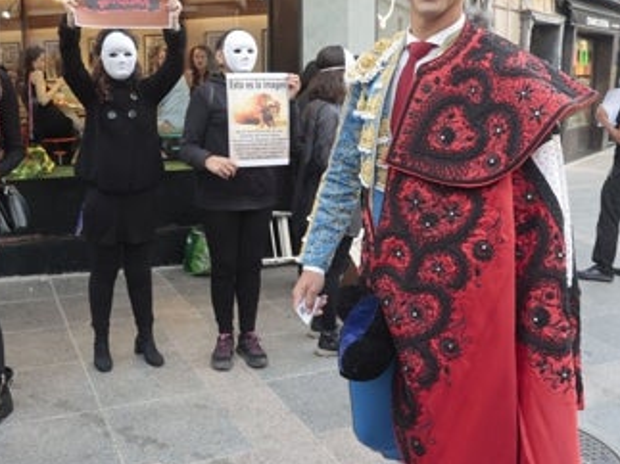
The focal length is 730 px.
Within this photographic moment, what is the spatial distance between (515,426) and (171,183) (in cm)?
493

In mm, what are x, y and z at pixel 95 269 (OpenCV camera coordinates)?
(-1257, 219, 4182)

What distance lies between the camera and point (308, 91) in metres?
4.84

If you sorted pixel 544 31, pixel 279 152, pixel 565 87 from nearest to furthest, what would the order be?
pixel 565 87
pixel 279 152
pixel 544 31

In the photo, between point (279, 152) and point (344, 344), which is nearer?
point (344, 344)

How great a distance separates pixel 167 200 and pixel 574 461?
495 cm

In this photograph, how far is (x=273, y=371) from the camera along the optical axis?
437cm

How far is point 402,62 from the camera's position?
6.95 ft

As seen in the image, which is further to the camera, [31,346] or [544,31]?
[544,31]

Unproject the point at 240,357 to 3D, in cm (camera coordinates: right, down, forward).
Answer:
(-43, 76, 451)

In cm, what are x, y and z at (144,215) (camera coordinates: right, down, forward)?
(-95, -9, 413)

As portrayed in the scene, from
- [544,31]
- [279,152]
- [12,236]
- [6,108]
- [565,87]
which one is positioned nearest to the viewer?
[565,87]

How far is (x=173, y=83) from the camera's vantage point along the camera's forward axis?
4.17 metres

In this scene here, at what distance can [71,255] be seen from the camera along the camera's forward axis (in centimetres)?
610

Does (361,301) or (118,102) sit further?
(118,102)

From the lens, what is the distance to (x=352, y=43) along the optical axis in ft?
23.1

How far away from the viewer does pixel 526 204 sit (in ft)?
6.31

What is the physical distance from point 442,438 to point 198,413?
6.82 ft

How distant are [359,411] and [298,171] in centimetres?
280

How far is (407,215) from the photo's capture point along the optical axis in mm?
1941

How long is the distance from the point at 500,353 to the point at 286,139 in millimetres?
2658

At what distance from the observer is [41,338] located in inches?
186

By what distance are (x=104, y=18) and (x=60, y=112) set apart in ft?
11.9
